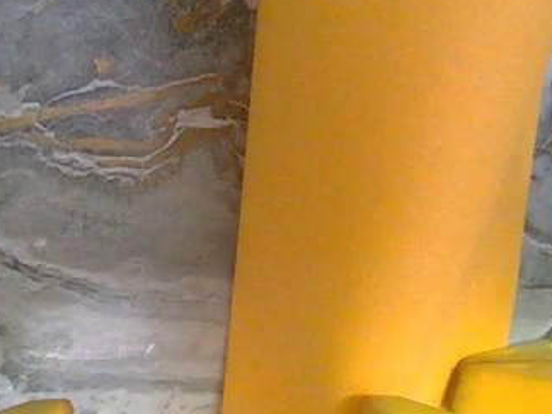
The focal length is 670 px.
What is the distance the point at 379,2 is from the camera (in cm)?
10.5

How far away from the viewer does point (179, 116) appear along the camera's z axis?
0.349 ft

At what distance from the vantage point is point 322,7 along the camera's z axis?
0.105 meters

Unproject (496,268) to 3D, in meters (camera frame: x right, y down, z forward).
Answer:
(0.047, 0.013, 0.151)

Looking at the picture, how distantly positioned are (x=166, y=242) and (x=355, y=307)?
1.37 inches

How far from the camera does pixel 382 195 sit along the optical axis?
115mm

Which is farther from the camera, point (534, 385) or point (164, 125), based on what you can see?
point (534, 385)

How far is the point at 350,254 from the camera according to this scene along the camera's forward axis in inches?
4.57

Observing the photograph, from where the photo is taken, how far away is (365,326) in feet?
0.395

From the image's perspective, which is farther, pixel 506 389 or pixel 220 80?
pixel 506 389

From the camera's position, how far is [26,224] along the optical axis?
97 mm

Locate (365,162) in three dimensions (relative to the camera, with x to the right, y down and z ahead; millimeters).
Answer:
(14, -7, 112)

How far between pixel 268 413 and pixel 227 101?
57 millimetres

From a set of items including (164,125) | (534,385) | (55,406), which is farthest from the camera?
(534,385)

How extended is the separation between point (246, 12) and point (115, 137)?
0.097 feet

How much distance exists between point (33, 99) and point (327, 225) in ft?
0.170

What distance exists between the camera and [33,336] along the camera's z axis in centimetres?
10.3

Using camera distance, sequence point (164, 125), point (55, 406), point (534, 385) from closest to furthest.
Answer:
point (55, 406)
point (164, 125)
point (534, 385)

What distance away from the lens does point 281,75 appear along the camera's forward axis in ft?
0.357

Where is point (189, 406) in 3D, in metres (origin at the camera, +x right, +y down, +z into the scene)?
(-0.016, 0.037, 0.123)

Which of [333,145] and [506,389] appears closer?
[333,145]

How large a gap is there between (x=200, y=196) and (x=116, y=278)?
1.9 centimetres
